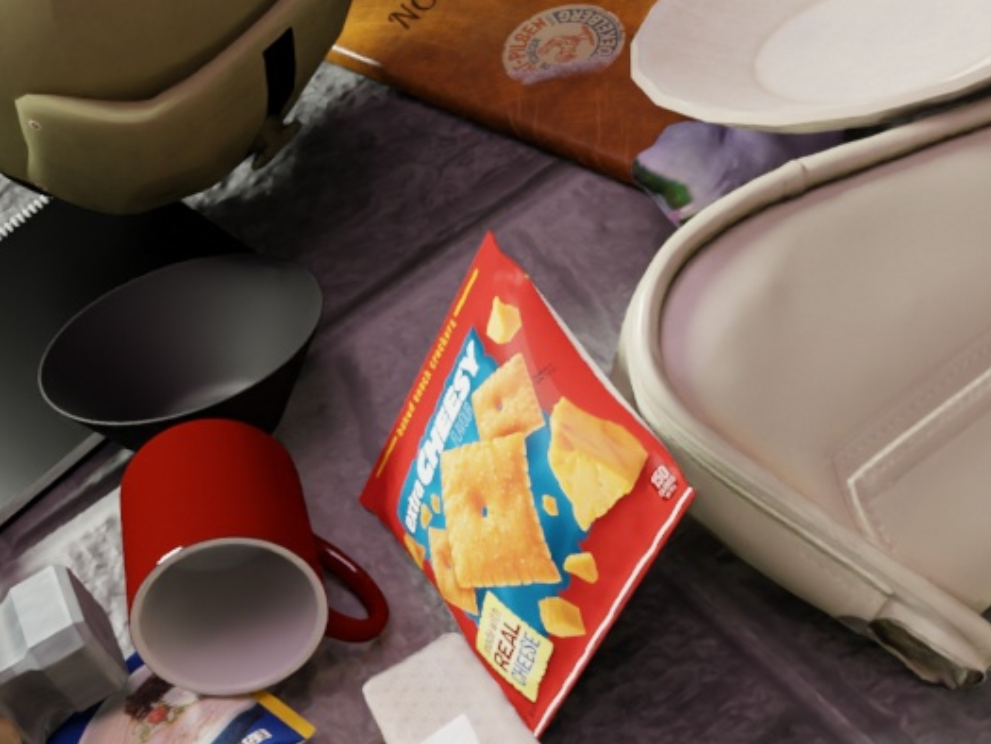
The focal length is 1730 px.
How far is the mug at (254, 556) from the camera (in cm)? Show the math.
Edges: (237, 420), (237, 696)
Physical span ≈ 10.6 cm
Apparent span = 696 - 420 = 276 px
Distance from the camera = focal length × physical span / apparent span = 1730 × 10.6 / 276 = 66.4 cm
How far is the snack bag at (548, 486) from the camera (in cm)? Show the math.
Edges: (485, 237), (536, 734)
Physical span ≈ 18.2 cm
Apparent span = √((536 - 485)² + (734 - 237)²) = 500 px
Distance from the camera = focal length × physical span / apparent span = 1730 × 18.2 / 500 = 63.0 cm
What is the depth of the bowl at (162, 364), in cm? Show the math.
Edges: (39, 364), (317, 330)
Physical span ≈ 11.9 cm
Apparent span = √((317 - 39)² + (364 - 330)²) = 280 px
Distance from the camera = focal length × physical span / apparent span = 1730 × 11.9 / 280 = 73.5 cm
